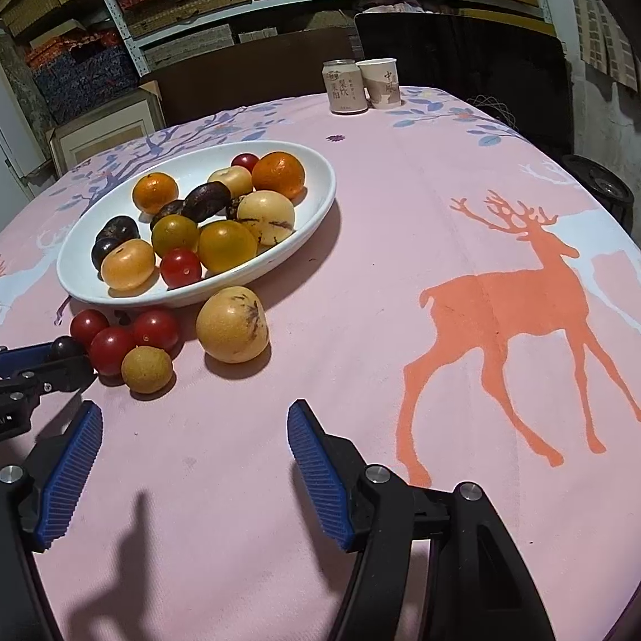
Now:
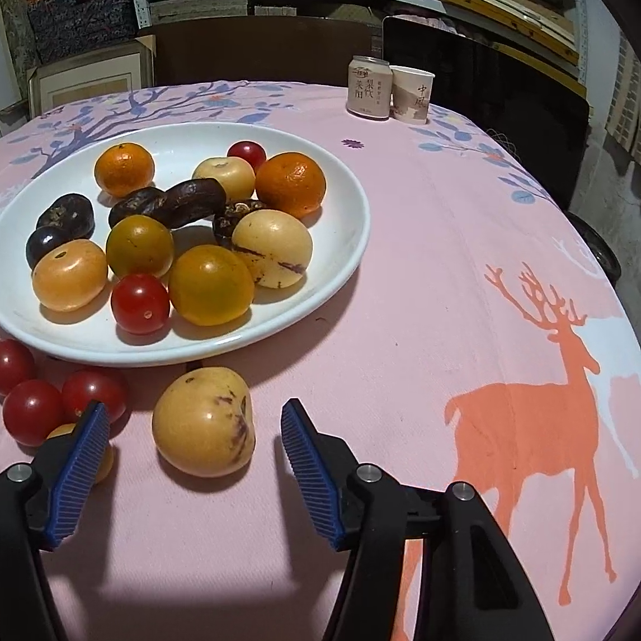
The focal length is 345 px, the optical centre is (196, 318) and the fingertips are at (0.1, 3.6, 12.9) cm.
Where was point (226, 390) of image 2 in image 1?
[240, 293]
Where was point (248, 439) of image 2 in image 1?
[260, 323]
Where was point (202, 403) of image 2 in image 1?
[224, 300]
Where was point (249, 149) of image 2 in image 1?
[246, 159]
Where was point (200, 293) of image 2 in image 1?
[218, 249]
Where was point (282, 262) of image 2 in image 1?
[271, 221]
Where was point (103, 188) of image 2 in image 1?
[141, 209]
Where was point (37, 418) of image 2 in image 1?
[116, 350]
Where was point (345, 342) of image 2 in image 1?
[333, 271]
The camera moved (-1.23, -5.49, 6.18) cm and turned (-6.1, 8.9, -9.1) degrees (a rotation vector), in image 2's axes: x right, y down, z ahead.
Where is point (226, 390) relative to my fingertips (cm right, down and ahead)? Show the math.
In image 1: (240, 293)
Lens distortion: small
Without the rotation = (240, 293) rotated by (6.1, -8.9, 9.1) degrees = (193, 259)
Disparity in y = 259 - 390 = -131 px
Pixels from centre = 259 - 318 = -59 px
Depth = (focal length * move down - pixels from centre * move ahead) / disparity = (345 * (-5.49) - (-59) * 6.18) / (-131) = (-1894.05 - (-364.62)) / (-131) = -1529.43 / (-131) = 11.7 cm
Right of the camera = (x - centre x) * depth / focal length = (226 - 196) * 11.7 / 345 = 1.0 cm
Down from the camera = (y - centre y) * depth / focal length = (390 - 318) * 11.7 / 345 = 2.4 cm
From the fingertips = (right, down, depth) - fingertips = (1.0, 2.4, 11.7) - (0.1, 3.6, 12.9) = (0.9, -1.2, -1.2) cm
Between the fingers? maybe
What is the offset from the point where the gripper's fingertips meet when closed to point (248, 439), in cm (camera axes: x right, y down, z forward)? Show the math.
In image 1: (260, 323)
Lens distortion: small
Without the rotation = (260, 323) rotated by (6.1, -8.9, 9.1) degrees = (207, 292)
Disparity in y = 292 - 439 = -147 px
Pixels from centre = 292 - 318 = -26 px
Depth = (focal length * move down - pixels from centre * move ahead) / disparity = (345 * (-5.49) - (-26) * 6.18) / (-147) = (-1894.05 - (-160.68)) / (-147) = -1733.37 / (-147) = 11.8 cm
Right of the camera ~ 1.9 cm
Down from the camera ~ 4.4 cm
From the fingertips = (right, down, depth) - fingertips = (1.9, 4.4, 11.8) - (0.1, 3.6, 12.9) = (1.8, 0.8, -1.1) cm
Between the fingers? yes
